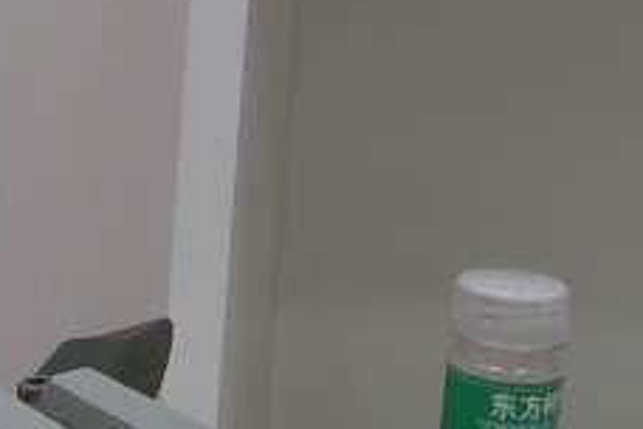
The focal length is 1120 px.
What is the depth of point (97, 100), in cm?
59.2
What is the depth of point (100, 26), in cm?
58.9
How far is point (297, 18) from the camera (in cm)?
57.4
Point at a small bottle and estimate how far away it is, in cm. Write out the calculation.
Pixel: (514, 317)
Edge pixels: (450, 350), (565, 361)
Size in the image = √((565 - 450)² + (361 - 350)²) = 116 px
Physical size ≈ 3.8 cm
Depth = focal length × physical size / size in the image = 1120 × 3.8 / 116 = 36.7 cm
